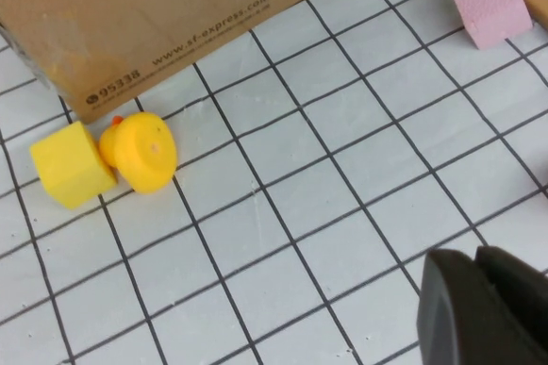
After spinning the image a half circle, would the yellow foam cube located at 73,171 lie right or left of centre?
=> right
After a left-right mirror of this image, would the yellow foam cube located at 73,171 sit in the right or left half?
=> right
